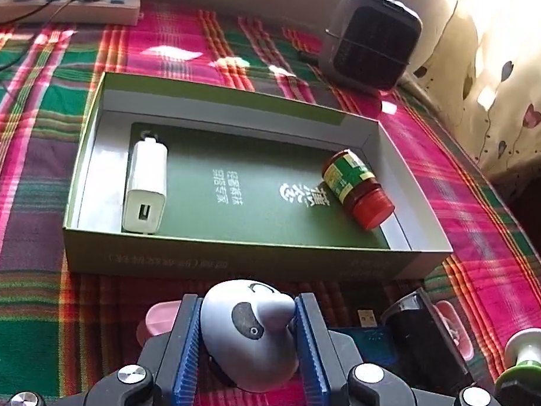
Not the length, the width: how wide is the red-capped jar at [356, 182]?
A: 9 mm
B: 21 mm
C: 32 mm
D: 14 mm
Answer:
C
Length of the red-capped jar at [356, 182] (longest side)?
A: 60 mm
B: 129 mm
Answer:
A
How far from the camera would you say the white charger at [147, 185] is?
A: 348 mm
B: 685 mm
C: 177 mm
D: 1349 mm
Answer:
C
